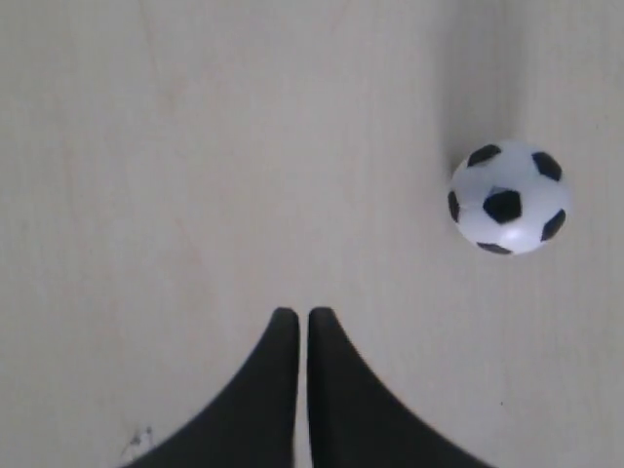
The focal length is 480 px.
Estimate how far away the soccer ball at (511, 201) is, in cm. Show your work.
Physical size ~ 3.4 cm
Endpoints: (482, 148), (537, 248)
Size in pixels = sqrt((537 - 482)**2 + (248 - 148)**2) = 114 px
Distance = focal length * physical size / size in pixels = 480 * 3.4 / 114 = 14.3 cm
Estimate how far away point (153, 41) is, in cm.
15.4
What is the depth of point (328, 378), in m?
0.084
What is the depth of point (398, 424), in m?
0.070
